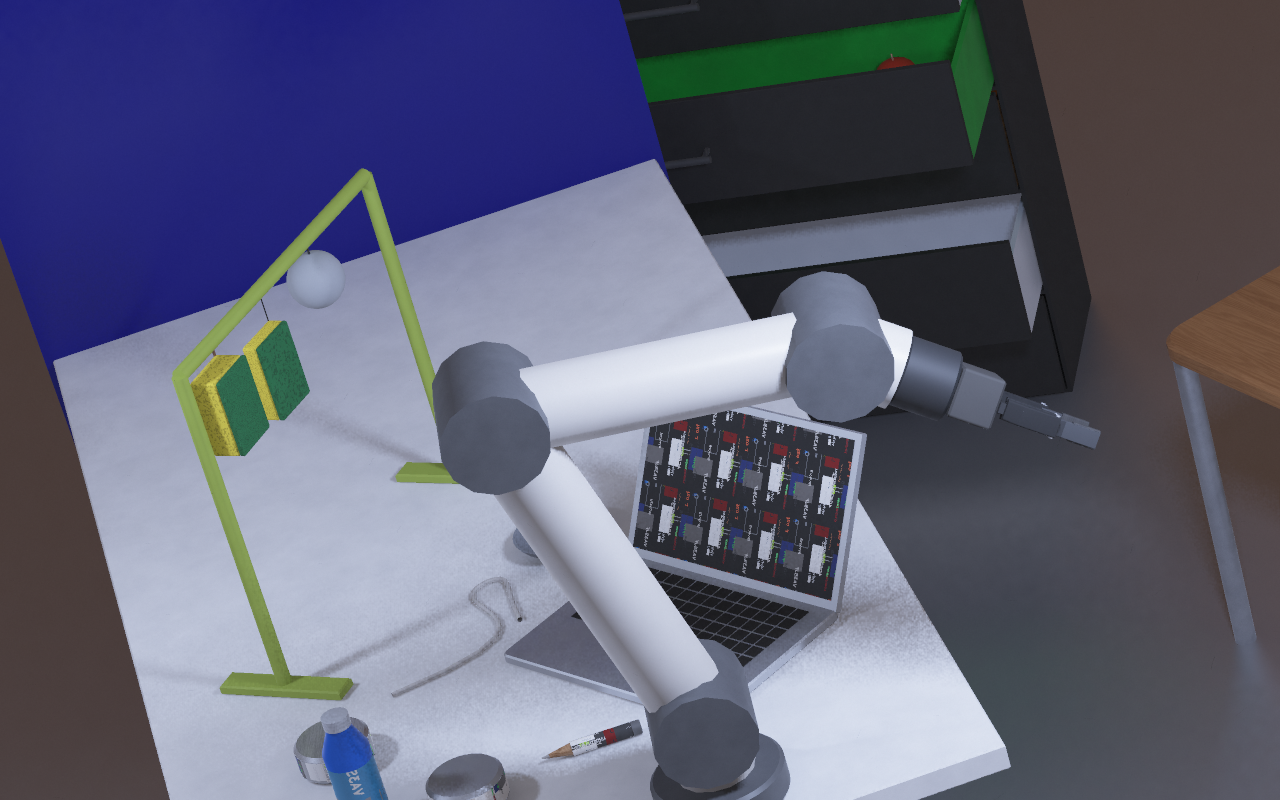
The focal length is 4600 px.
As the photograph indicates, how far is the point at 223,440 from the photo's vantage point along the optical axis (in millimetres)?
5010

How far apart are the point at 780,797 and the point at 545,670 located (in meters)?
0.426

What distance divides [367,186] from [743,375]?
2.921 feet

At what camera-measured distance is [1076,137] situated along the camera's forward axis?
24.016 feet

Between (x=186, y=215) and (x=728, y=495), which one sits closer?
(x=728, y=495)

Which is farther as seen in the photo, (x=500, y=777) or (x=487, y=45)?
(x=487, y=45)

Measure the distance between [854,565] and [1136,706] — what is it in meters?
0.927

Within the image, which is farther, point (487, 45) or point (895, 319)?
point (895, 319)

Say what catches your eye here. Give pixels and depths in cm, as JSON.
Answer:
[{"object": "ball", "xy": [316, 279], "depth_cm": 517.4}, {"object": "marker", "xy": [598, 740], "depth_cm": 489.4}]

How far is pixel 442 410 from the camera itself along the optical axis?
4.497 m

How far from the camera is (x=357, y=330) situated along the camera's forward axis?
19.320ft

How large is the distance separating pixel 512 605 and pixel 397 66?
3.392 feet

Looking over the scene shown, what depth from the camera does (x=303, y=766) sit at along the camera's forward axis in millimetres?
4974

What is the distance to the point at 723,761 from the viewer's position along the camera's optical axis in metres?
4.676

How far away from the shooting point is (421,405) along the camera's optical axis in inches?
223.22

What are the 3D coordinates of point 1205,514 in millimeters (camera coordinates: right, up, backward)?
(770, -156, -6258)

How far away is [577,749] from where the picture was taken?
192.62 inches

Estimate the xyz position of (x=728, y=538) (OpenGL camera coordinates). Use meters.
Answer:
(0.098, -0.154, -5.107)
